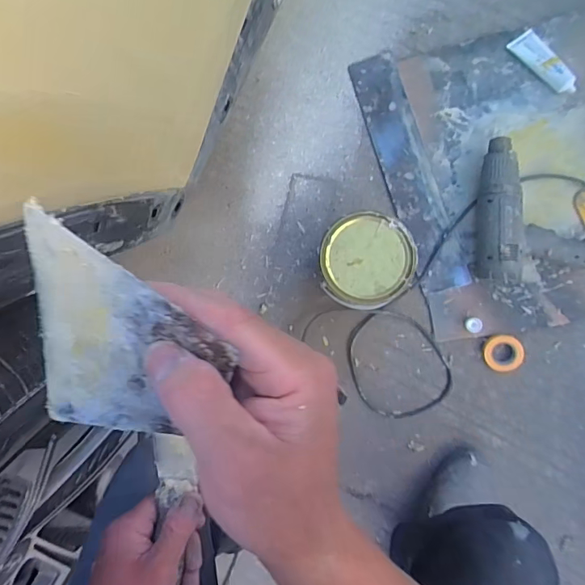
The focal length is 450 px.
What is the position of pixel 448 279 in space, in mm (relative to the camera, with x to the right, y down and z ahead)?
(283, -24, 842)

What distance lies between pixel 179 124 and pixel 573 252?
68.6 centimetres

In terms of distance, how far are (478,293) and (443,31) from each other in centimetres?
49.3

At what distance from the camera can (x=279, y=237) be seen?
881 millimetres

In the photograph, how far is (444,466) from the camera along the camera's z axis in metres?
0.839

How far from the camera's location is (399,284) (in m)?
0.704

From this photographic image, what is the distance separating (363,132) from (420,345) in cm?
41.7

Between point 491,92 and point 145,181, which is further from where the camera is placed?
point 491,92

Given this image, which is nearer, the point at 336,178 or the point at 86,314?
the point at 86,314

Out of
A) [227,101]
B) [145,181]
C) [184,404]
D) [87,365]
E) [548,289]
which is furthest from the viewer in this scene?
[548,289]

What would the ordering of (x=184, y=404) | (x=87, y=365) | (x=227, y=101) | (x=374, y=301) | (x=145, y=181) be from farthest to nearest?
1. (x=374, y=301)
2. (x=227, y=101)
3. (x=145, y=181)
4. (x=87, y=365)
5. (x=184, y=404)

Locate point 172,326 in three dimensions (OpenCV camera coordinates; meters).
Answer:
(-0.047, 0.013, 0.178)

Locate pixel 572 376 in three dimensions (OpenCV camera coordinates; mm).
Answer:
(500, 149, 846)

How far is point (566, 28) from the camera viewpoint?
79.2 cm

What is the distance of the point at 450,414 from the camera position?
34.15 inches

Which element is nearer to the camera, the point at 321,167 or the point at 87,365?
the point at 87,365

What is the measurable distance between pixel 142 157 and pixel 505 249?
24.32 inches

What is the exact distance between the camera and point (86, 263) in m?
0.162

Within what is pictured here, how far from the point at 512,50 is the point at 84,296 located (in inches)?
35.19

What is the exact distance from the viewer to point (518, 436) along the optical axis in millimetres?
863

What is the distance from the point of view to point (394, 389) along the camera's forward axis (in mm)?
866

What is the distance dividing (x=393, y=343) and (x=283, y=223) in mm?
308

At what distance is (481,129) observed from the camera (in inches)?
32.11
